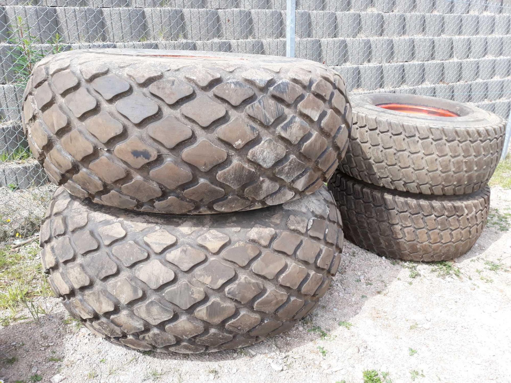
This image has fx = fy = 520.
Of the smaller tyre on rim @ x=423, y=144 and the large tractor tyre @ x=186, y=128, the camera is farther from the smaller tyre on rim.
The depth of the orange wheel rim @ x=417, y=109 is 4.14 m.
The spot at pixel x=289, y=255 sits 2.60 m from the camera.
